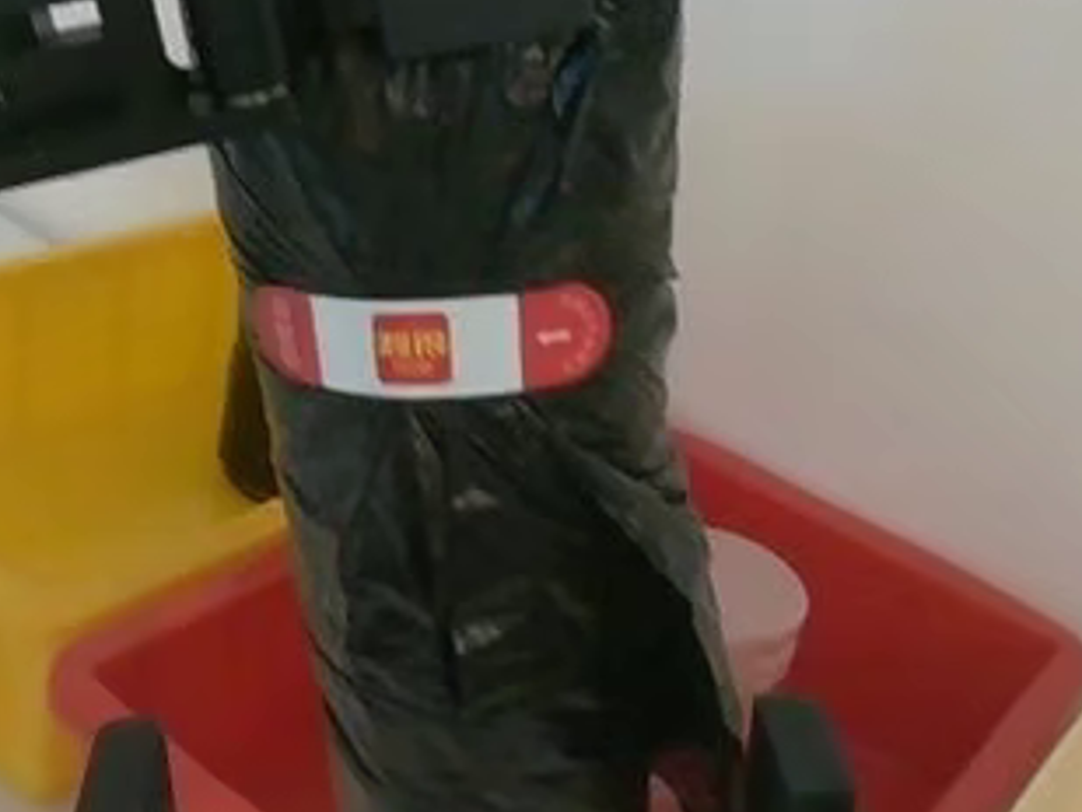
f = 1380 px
The maximum extent of the red-and-white sticker at (x=541, y=341) is roughly 3.5 centimetres.
